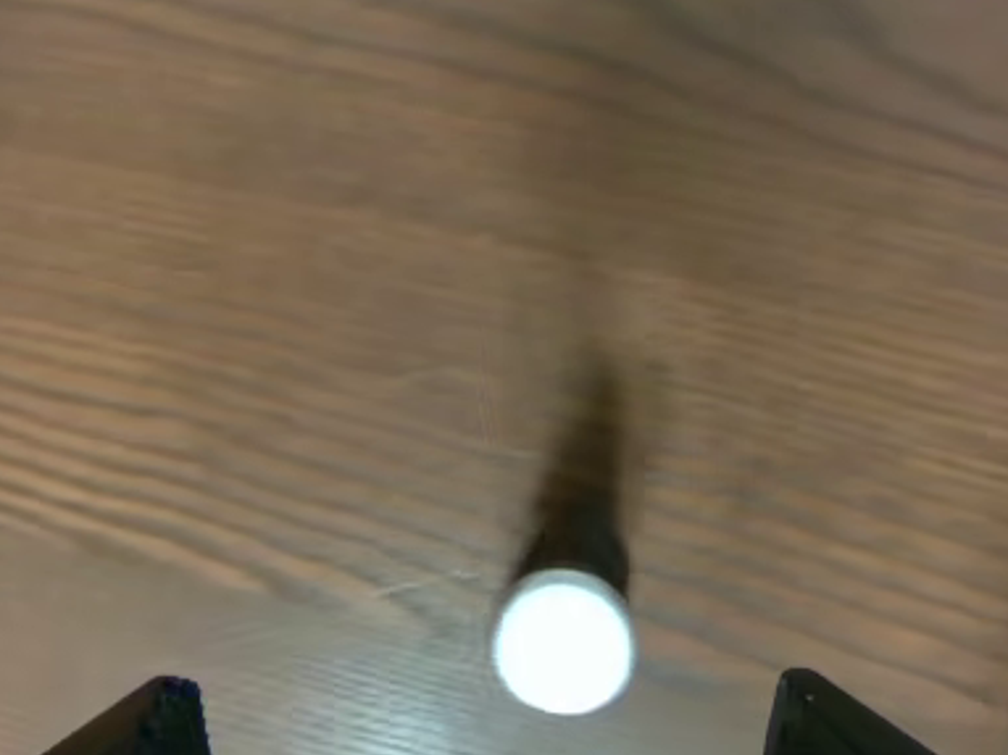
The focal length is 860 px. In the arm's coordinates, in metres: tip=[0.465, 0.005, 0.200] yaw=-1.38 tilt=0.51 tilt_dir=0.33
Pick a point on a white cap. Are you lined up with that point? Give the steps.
White cap: at (561, 624)
Where the gripper would land: (511, 538)
Gap right in the picture ≈ 0.015 m
Gap up in the picture ≈ -0.008 m
Picture right, in the arm's axes = (cos(yaw), sin(yaw)) = (cos(-1.38), sin(-1.38)) = (0.190, -0.982)
Picture up, in the arm's axes = (-sin(yaw), cos(yaw)) = (0.982, 0.190)
Move = gap right * picture right + gap up * picture up = 0.015 * (0.190, -0.982) + (-0.008) * (0.982, 0.190) = (-0.005, -0.016) m
New position = tip + move = (0.465, 0.005) + (-0.005, -0.016) = (0.460, -0.011) m
Distance to move = sqrt((-0.005)^2 + (-0.016)^2) = 0.017 m
Lined up (within 0.02 m)? 0.017 < 0.02, so yes
